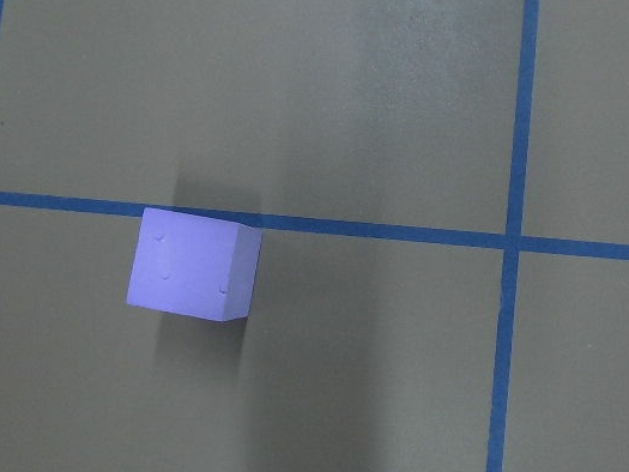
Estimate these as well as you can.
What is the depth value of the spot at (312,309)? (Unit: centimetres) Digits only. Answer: 38.4
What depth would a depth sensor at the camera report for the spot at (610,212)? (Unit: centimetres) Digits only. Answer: 36.4
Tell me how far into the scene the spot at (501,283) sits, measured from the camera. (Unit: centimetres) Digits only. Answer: 36.9
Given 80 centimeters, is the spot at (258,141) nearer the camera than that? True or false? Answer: True.
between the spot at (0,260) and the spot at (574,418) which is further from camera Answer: spot at (0,260)
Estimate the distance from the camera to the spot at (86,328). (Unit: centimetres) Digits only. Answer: 40.5
